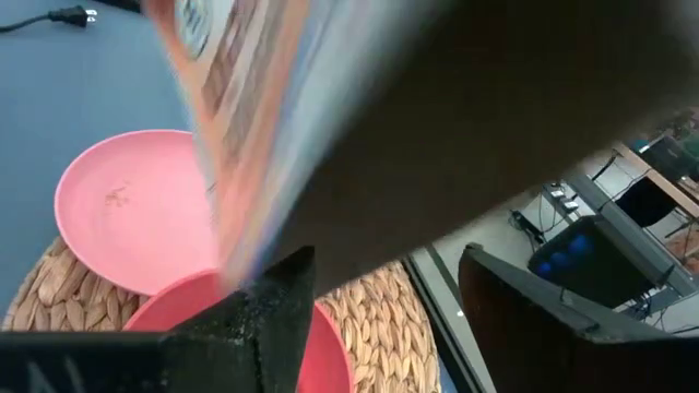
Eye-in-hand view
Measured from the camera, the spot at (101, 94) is 41.6 cm away.
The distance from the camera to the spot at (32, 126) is 34.5 cm.
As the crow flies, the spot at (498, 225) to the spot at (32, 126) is 242.9 cm.
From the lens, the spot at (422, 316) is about 39.6 cm away.
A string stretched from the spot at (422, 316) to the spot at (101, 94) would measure 46.0 cm.
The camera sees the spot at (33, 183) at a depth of 30.8 cm.
